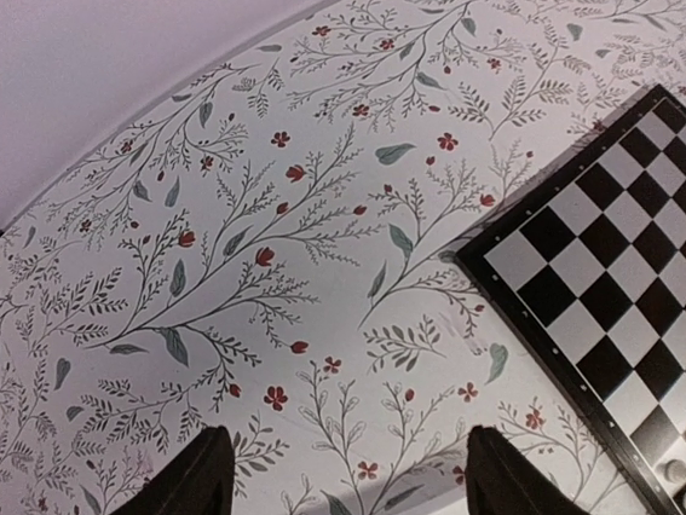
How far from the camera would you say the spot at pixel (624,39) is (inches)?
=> About 13.0 in from the camera.
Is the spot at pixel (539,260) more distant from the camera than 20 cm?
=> yes
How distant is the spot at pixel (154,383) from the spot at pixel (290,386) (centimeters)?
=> roughly 11.2 cm
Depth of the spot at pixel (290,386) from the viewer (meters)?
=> The spot at pixel (290,386) sits about 0.273 m away.
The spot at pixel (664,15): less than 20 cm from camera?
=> no
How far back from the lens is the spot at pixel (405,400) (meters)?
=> Looks like 0.258 m.
